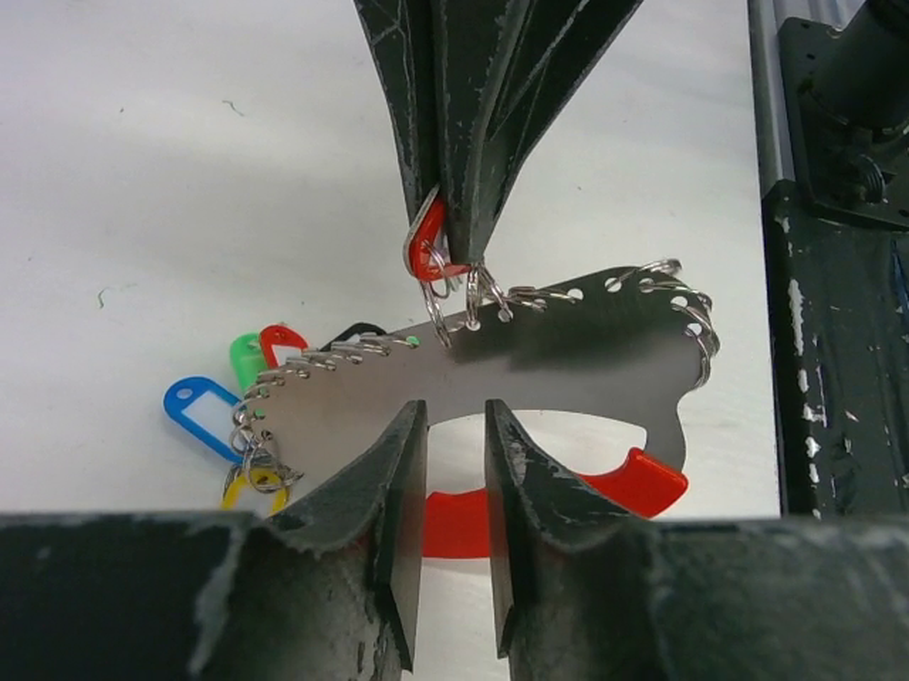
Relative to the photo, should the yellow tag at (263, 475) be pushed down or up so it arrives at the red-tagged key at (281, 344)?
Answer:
up
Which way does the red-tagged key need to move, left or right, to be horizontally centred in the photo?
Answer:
right
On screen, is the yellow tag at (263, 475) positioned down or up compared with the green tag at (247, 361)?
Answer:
down
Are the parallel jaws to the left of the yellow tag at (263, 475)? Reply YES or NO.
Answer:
NO
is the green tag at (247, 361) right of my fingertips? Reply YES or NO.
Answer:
NO
